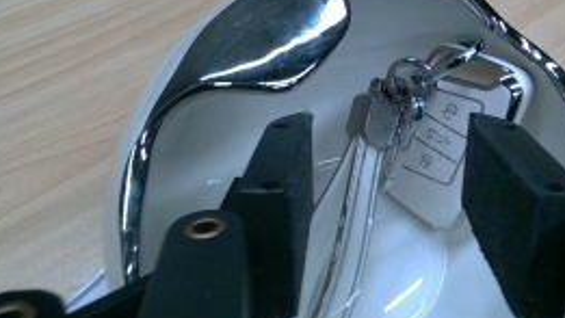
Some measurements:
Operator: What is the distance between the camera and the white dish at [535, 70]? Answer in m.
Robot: 0.130 m
